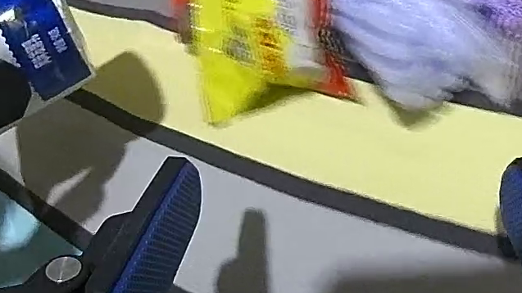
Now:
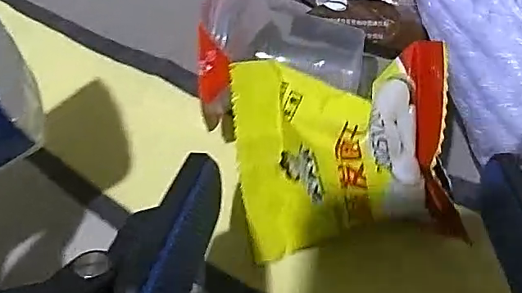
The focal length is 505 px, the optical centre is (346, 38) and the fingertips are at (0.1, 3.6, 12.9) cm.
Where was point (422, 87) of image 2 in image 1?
out of view
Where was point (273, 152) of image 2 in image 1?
[219, 41]
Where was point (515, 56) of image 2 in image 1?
out of view
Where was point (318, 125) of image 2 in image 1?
[245, 11]
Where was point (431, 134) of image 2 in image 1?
[319, 16]
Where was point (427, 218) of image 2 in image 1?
[324, 70]
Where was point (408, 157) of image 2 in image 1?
[306, 29]
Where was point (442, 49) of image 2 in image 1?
out of view
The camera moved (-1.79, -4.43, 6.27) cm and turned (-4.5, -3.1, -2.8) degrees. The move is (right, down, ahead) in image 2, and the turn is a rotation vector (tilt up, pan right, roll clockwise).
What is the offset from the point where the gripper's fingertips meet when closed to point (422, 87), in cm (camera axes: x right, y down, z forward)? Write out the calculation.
Match in image 1: out of view, so can't triangulate
Depth ≈ 11.6 cm
Right of the camera = (x - centre x) * depth / focal length = (422 - 346) * 11.6 / 505 = 1.7 cm
Down from the camera = (y - centre y) * depth / focal length = (87 - 38) * 11.6 / 505 = 1.1 cm
Offset = (right, down, depth) - fingertips = (1.7, 1.1, 11.6) - (0.1, 3.6, 12.9) = (1.6, -2.5, -1.3) cm
Between the fingers? no
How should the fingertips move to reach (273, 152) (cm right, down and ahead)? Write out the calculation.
Match in image 1: (219, 41)
Lens distortion: small
Without the rotation = (219, 41) rotated by (4.5, 3.1, 2.8) degrees = (248, -4)
Disparity in y = -4 - 152 = -156 px
Pixels from centre = -4 - 38 = -42 px
Depth = (focal length * move down - pixels from centre * move ahead) / disparity = (505 * (-4.43) - (-42) * 6.27) / (-156) = (-2237.15 - (-263.34)) / (-156) = -1973.81 / (-156) = 12.7 cm
Right of the camera = (x - centre x) * depth / focal length = (273 - 346) * 12.7 / 505 = -1.8 cm
Down from the camera = (y - centre y) * depth / focal length = (152 - 38) * 12.7 / 505 = 2.9 cm
Offset = (right, down, depth) - fingertips = (-1.8, 2.9, 12.7) - (0.1, 3.6, 12.9) = (-1.9, -0.7, -0.2) cm
Between the fingers? yes
